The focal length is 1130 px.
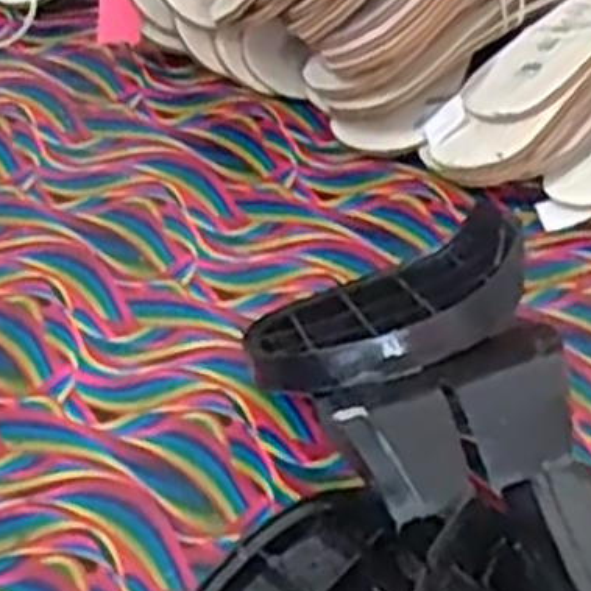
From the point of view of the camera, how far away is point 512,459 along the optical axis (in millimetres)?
375

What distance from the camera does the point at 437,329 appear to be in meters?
0.408

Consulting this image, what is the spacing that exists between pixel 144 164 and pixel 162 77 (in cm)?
7.4

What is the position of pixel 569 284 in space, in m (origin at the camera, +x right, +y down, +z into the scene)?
(0.123, -0.006, 0.520)

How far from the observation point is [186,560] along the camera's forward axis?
0.421m

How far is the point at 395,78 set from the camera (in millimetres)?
538

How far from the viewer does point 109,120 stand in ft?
1.901

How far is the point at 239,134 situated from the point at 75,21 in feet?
0.427

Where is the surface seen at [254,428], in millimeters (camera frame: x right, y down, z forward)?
(-17, 52, 458)

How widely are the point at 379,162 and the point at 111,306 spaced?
0.524 feet

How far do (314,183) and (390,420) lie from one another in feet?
0.648

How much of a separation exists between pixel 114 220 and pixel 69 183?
0.036 m

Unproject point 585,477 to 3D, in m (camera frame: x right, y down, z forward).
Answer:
(0.092, 0.057, 0.375)

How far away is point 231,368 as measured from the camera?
47.3cm

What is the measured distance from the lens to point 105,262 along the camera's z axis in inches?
20.18

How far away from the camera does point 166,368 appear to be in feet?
1.548

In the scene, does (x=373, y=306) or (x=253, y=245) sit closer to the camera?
(x=373, y=306)

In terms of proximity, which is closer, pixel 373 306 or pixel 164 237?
pixel 373 306

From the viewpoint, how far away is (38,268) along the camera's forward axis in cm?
50.5

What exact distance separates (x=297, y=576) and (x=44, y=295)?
0.172m
